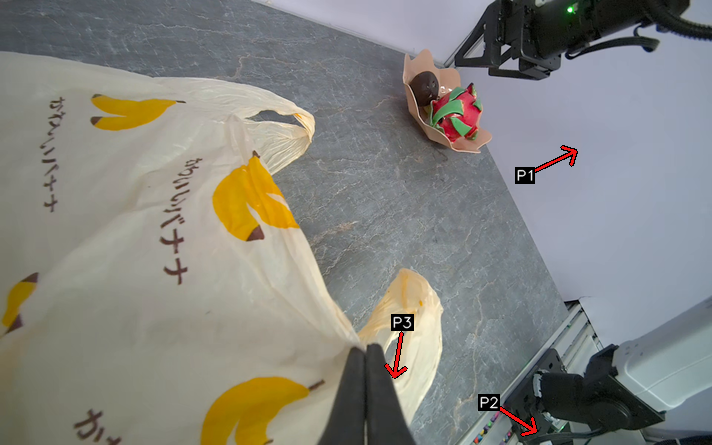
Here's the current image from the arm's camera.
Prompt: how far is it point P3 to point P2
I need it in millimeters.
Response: 466 mm

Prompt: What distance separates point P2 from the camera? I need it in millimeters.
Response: 389 mm

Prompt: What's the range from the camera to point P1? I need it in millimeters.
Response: 588 mm

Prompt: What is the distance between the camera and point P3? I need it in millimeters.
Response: 95 mm

